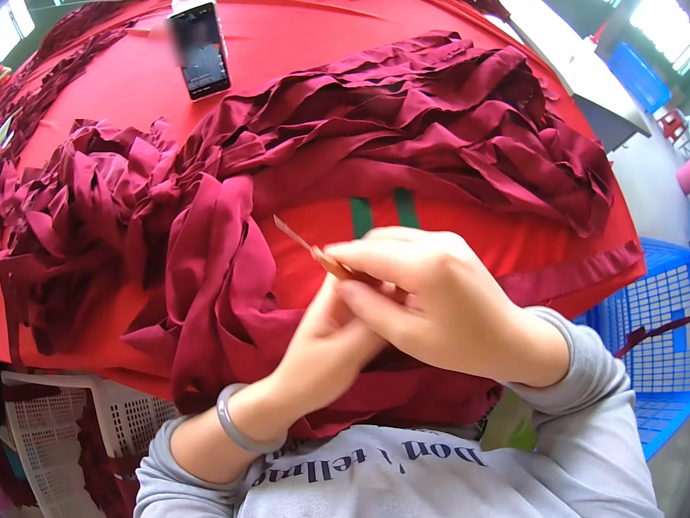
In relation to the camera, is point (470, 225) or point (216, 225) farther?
point (470, 225)

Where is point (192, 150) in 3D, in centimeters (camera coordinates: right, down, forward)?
(-18.5, -13.3, 29.8)

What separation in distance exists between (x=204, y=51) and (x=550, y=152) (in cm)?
54.0

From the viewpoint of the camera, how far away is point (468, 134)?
1.166 feet

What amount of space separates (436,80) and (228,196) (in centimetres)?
34.2

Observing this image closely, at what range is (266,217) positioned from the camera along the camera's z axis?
303 mm

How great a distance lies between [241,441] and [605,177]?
1.893ft

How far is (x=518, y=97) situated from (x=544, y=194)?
214 millimetres

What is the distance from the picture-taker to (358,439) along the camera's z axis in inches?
9.81

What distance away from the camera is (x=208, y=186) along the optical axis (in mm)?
236

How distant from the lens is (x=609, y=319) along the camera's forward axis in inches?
39.49

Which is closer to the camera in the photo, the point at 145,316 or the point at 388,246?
the point at 388,246

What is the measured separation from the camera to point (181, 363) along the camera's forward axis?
21.6 centimetres

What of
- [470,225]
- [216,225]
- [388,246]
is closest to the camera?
[388,246]

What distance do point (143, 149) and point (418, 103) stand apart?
34.7 centimetres

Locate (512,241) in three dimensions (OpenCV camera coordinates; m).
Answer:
(0.199, -0.023, 0.305)

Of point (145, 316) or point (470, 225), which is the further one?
point (470, 225)

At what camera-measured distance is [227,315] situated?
0.752 feet

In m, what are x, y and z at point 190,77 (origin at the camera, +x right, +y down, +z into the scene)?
(-0.240, -0.281, 0.334)

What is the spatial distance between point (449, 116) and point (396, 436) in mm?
409

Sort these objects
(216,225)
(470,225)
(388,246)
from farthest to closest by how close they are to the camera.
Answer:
(470,225)
(216,225)
(388,246)

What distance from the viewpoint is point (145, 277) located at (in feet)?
0.835

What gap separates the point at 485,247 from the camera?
30.5 centimetres
